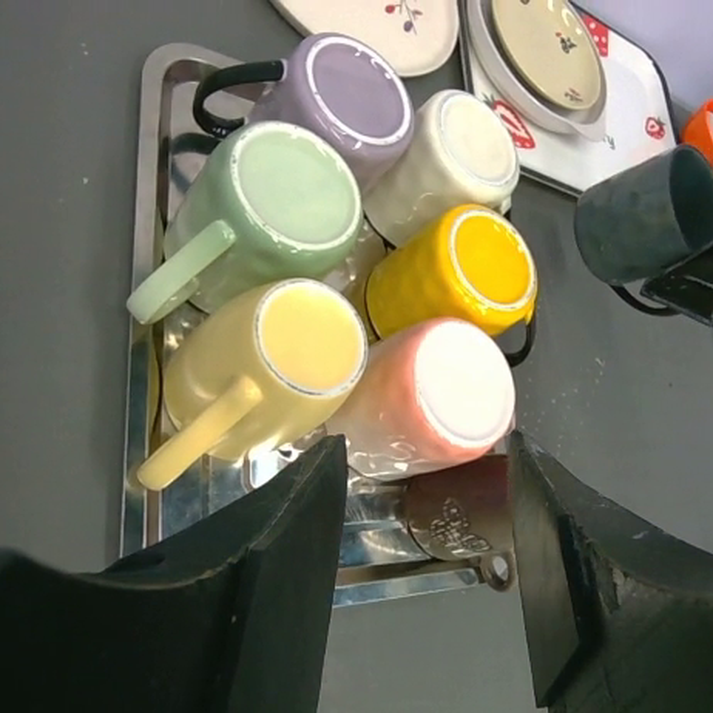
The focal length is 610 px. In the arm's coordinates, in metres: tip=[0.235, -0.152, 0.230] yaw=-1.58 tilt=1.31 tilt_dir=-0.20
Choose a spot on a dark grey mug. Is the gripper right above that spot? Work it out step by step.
Dark grey mug: at (648, 216)
Going straight down, the gripper lands at: (185, 531)
Offset right in the picture ≈ 0.253 m
Offset up in the picture ≈ 0.224 m
Picture right, in the arm's axes = (cos(yaw), sin(yaw)) = (cos(-1.58), sin(-1.58)) = (-0.009, -1.000)
Picture up, in the arm's axes = (-sin(yaw), cos(yaw)) = (1.000, -0.009)
Move = offset right · picture right + offset up · picture up = 0.253 · (-0.009, -1.000) + 0.224 · (1.000, -0.009) = (0.222, -0.255) m
Target = tip + move = (0.235, -0.152) + (0.222, -0.255) = (0.457, -0.407) m
Distance to move = √(0.222² + (-0.255)²) = 0.338 m
Lined up (within 0.02 m)? 0.338 ≥ 0.02, so no
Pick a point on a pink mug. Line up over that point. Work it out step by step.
Pink mug: at (429, 408)
Going straight down, the gripper lands at: (185, 531)
Offset right in the picture ≈ 0.090 m
Offset up in the picture ≈ 0.061 m
Picture right, in the arm's axes = (cos(yaw), sin(yaw)) = (cos(-1.58), sin(-1.58)) = (-0.009, -1.000)
Picture up, in the arm's axes = (-sin(yaw), cos(yaw)) = (1.000, -0.009)
Move = offset right · picture right + offset up · picture up = 0.090 · (-0.009, -1.000) + 0.061 · (1.000, -0.009) = (0.060, -0.091) m
Target = tip + move = (0.235, -0.152) + (0.060, -0.091) = (0.295, -0.243) m
Distance to move = √(0.060² + (-0.091)²) = 0.109 m
Already lined up (within 0.02 m)? 0.109 ≥ 0.02, so no
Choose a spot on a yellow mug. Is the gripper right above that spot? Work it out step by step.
Yellow mug: at (466, 269)
Going straight down, the gripper lands at: (185, 531)
Offset right in the picture ≈ 0.119 m
Offset up in the picture ≈ 0.154 m
Picture right, in the arm's axes = (cos(yaw), sin(yaw)) = (cos(-1.58), sin(-1.58)) = (-0.009, -1.000)
Picture up, in the arm's axes = (-sin(yaw), cos(yaw)) = (1.000, -0.009)
Move = offset right · picture right + offset up · picture up = 0.119 · (-0.009, -1.000) + 0.154 · (1.000, -0.009) = (0.153, -0.120) m
Target = tip + move = (0.235, -0.152) + (0.153, -0.120) = (0.388, -0.272) m
Distance to move = √(0.153² + (-0.120)²) = 0.194 m
Lined up (within 0.02 m)? 0.194 ≥ 0.02, so no
